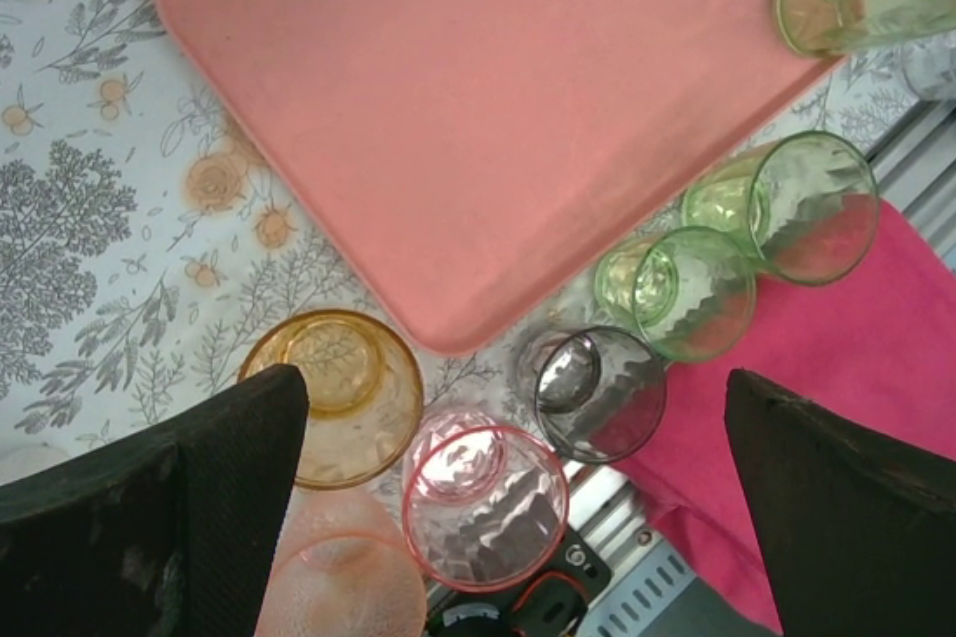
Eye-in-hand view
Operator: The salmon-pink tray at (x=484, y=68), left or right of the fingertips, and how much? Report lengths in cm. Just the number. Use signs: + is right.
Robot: -1.8
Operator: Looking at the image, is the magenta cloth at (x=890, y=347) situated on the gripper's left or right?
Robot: right
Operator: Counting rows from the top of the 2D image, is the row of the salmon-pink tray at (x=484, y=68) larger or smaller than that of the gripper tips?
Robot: smaller
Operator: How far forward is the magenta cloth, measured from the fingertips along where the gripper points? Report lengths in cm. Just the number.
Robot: 18.1
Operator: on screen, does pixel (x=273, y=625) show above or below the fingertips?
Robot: below
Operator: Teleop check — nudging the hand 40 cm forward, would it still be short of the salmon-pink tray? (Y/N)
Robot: N
